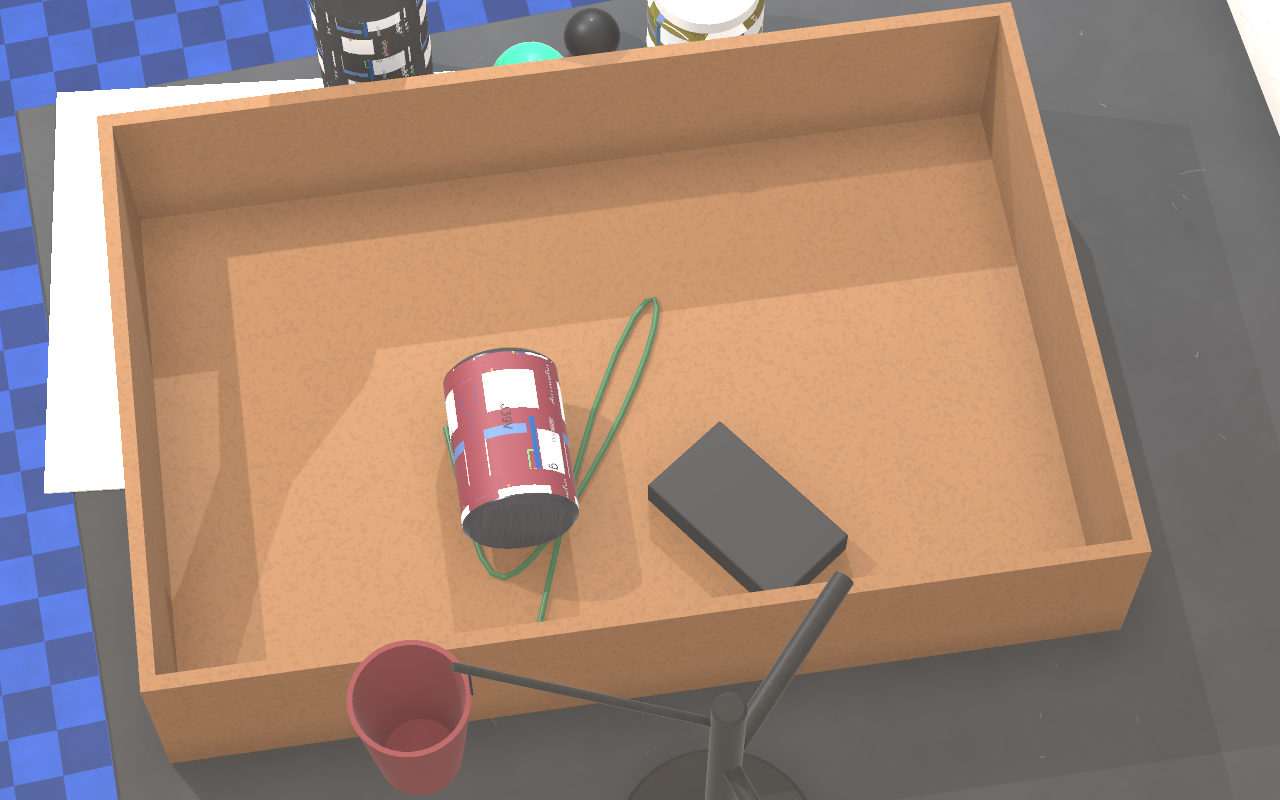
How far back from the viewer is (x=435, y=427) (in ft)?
6.048

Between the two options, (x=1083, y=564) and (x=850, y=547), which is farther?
(x=850, y=547)

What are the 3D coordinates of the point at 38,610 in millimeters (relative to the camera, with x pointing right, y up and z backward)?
(-578, -202, -2713)

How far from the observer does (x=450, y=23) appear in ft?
9.927

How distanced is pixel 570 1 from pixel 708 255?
119.0cm

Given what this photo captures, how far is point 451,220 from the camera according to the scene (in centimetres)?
191.5

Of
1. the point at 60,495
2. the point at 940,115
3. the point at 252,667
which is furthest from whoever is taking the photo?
the point at 60,495

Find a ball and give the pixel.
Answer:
(591, 32)

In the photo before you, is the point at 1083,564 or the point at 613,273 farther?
the point at 613,273

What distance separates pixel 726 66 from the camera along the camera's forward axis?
1.857m

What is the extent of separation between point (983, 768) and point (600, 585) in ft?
0.873

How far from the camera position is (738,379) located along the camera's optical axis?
1.860 meters

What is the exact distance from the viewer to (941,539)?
1.808 metres

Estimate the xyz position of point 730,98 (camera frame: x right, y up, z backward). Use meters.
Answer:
(0.061, 0.202, -1.892)

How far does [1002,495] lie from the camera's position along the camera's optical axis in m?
1.822

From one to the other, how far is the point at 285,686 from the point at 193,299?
340 millimetres

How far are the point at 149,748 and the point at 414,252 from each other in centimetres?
38.3

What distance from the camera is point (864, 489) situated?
182.4cm
